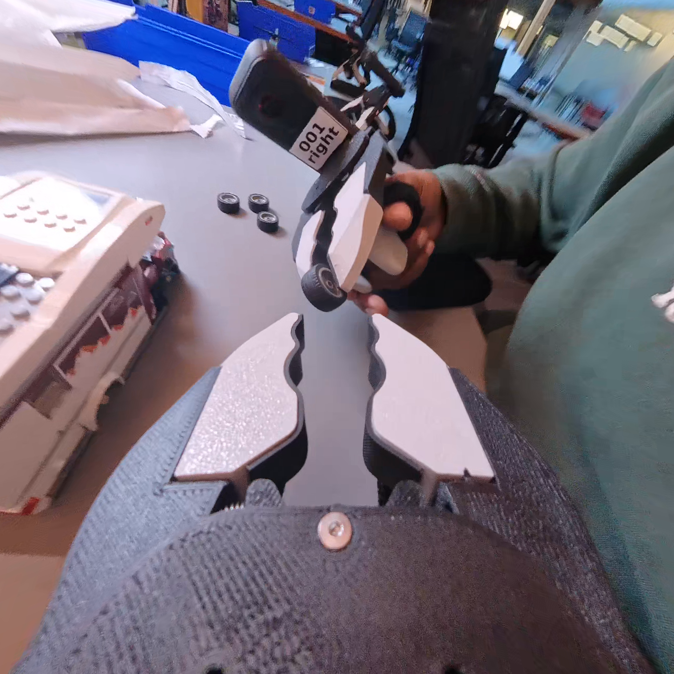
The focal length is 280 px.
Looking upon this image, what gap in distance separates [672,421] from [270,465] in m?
0.20

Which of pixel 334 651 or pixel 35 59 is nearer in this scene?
pixel 334 651

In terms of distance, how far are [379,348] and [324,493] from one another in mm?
113

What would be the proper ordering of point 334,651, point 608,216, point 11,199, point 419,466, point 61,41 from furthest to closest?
point 61,41, point 608,216, point 11,199, point 419,466, point 334,651

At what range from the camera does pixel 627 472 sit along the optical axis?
0.15m

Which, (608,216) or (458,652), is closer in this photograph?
(458,652)

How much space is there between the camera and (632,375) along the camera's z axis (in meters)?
0.16

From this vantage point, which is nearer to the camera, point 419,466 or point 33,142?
point 419,466

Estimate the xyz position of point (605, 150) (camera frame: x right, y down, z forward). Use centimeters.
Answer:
(24.8, -17.3, 26.2)

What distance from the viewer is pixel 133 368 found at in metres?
0.18

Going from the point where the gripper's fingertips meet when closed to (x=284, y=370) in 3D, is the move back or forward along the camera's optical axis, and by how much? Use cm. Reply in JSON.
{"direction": "back", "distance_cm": 5.2}

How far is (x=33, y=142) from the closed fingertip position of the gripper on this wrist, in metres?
0.41

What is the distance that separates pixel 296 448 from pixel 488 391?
0.23 metres

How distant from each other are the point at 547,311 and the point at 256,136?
0.50m

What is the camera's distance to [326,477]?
175mm

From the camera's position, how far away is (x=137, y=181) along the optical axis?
0.31m

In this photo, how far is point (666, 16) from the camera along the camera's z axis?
142.76 inches

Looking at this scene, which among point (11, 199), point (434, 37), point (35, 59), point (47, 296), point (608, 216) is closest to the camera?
point (47, 296)

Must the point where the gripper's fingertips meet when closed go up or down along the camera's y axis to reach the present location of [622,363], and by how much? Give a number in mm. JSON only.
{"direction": "down", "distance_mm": 25}

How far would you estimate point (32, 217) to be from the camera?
0.434 ft

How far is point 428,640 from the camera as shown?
0.127 feet

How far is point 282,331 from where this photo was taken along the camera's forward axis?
4.41 inches

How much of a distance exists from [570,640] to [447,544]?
17mm

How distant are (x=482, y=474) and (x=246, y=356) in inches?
3.01

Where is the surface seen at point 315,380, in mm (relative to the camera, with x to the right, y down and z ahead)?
(-17, 33, 215)

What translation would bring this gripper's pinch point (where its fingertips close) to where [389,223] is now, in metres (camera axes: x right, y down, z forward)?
(0.032, -0.061, 0.029)

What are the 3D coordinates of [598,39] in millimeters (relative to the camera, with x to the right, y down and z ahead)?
(3818, -4345, 4125)
